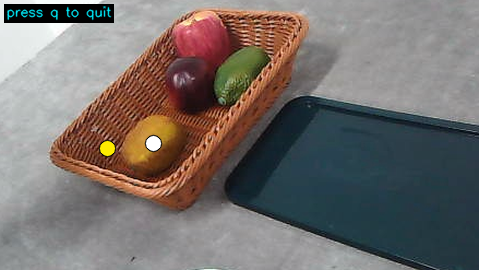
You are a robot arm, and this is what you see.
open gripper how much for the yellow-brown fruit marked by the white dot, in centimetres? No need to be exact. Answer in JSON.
{"value_cm": 7}
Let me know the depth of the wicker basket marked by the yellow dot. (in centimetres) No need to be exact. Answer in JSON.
{"value_cm": 58}
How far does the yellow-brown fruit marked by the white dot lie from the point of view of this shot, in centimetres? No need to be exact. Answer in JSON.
{"value_cm": 51}
